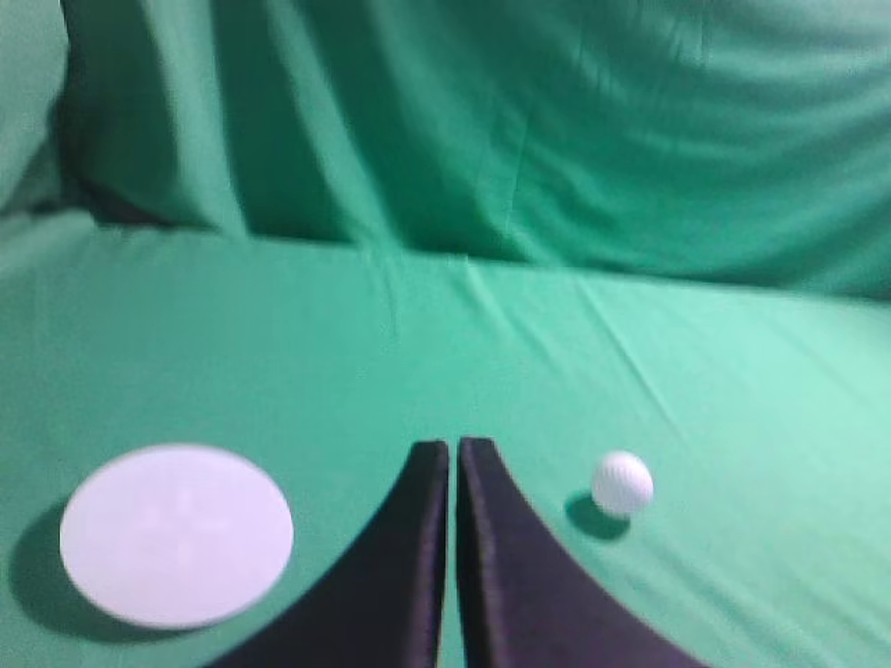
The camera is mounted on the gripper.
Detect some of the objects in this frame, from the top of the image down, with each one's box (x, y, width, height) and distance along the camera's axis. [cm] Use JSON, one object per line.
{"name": "green cloth", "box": [63, 0, 828, 296], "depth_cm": 79.4}
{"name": "green cloth", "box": [0, 0, 68, 213], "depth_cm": 57.9}
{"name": "green cloth", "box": [0, 213, 891, 455], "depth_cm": 54.0}
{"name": "white plate", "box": [60, 444, 234, 185], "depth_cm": 37.4}
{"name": "white ball", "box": [593, 451, 61, 67], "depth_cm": 43.8}

